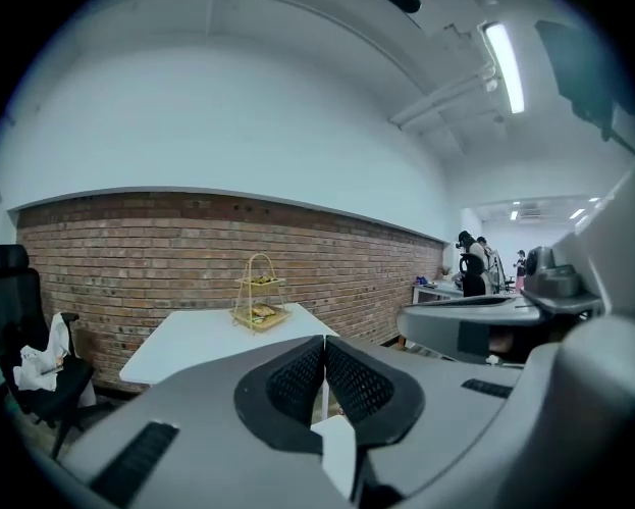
**Question:** quick q: pixel column 411, row 243 under 0.92 meters from the cam?
A) Yes
B) No
**Answer:** B

**Question:** Does pixel column 370, row 196 sit beyond the 2.3 meters mark from the camera?
A) No
B) Yes
**Answer:** A

**Question:** how far is it pixel column 362, row 244 to pixel column 379, row 265
A) 0.32 meters
B) 0.20 meters
**Answer:** A

**Question:** Distance between pixel column 370, row 196 and pixel column 357, row 363 please
A) 0.65 meters
B) 2.80 meters
C) 1.35 meters
**Answer:** C

